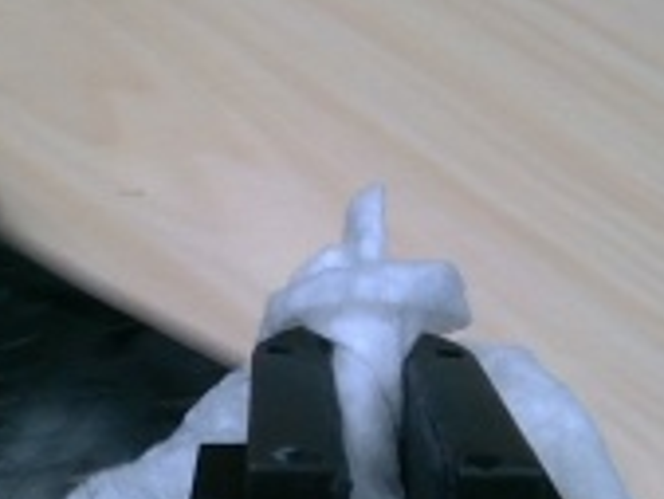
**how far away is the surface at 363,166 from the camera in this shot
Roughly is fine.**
22 cm

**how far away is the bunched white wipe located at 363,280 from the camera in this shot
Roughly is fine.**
10 cm

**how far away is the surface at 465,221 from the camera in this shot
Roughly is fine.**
21 cm

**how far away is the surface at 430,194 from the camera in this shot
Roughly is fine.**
21 cm

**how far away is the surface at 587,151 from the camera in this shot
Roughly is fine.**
22 cm

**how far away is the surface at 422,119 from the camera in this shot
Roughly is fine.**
23 cm

